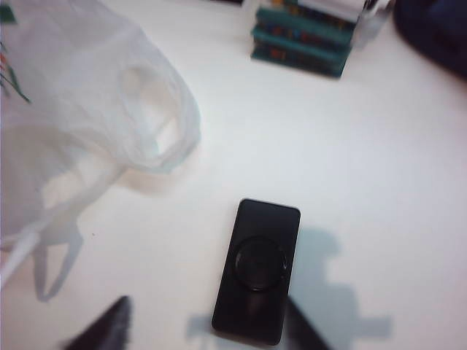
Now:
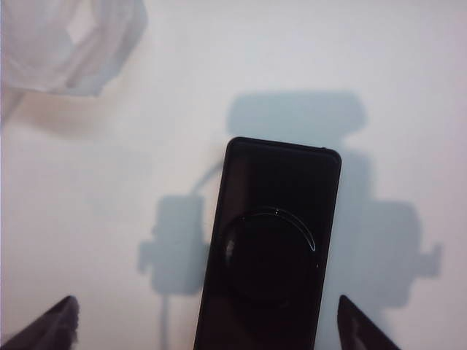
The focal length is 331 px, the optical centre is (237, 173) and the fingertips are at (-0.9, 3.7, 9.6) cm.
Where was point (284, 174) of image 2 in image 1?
[269, 218]
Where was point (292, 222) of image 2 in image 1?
[274, 244]
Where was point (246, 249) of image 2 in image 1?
[247, 257]
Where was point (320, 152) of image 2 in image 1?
[289, 208]
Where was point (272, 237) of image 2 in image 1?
[262, 252]
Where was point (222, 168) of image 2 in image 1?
[236, 214]
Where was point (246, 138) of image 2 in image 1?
[250, 199]
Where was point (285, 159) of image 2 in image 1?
[270, 210]
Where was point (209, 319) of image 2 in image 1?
[224, 298]
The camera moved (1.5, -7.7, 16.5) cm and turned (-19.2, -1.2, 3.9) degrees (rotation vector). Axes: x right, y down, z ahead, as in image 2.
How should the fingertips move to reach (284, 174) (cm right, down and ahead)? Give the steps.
Match in image 1: (269, 218)
Lens distortion: small
Without the rotation = (269, 218) rotated by (19.2, 1.2, -3.9) degrees = (276, 103)
Parallax in y = 103 − 174 = -71 px
Pixels from centre = 103 − 173 = -70 px
Depth = (focal length × move down − pixels from centre × move ahead) / parallax = (331 × (-7.7) − (-70) × 16.5) / (-71) = (-2548.7 − (-1155)) / (-71) = -1393.7 / (-71) = 19.6 cm
Right of the camera = (x − centre x) × depth / focal length = (284 − 237) × 19.6 / 331 = 2.8 cm
Down from the camera = (y − centre y) × depth / focal length = (174 − 173) × 19.6 / 331 = 0.1 cm
From the fingertips = (right, down, depth) − fingertips = (2.8, 0.1, 19.6) − (-0.9, 3.7, 9.6) = (3.7, -3.6, 10.0) cm
Would the fingertips close on that exact spot? no
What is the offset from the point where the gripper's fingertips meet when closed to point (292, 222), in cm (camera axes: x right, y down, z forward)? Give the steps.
Match in image 1: (274, 244)
Lens distortion: small
Without the rotation = (274, 244) rotated by (19.2, 1.2, -3.9) degrees = (281, 129)
Parallax in y = 129 − 222 = -93 px
Pixels from centre = 129 − 173 = -44 px
Depth = (focal length × move down − pixels from centre × move ahead) / parallax = (331 × (-7.7) − (-44) × 16.5) / (-93) = (-2548.7 − (-726)) / (-93) = -1822.7 / (-93) = 19.6 cm
Right of the camera = (x − centre x) × depth / focal length = (292 − 237) × 19.6 / 331 = 3.3 cm
Down from the camera = (y − centre y) × depth / focal length = (222 − 173) × 19.6 / 331 = 2.9 cm
From the fingertips = (right, down, depth) − fingertips = (3.3, 2.9, 19.6) − (-0.9, 3.7, 9.6) = (4.2, -0.8, 10.0) cm
Would the fingertips close on that exact spot? no
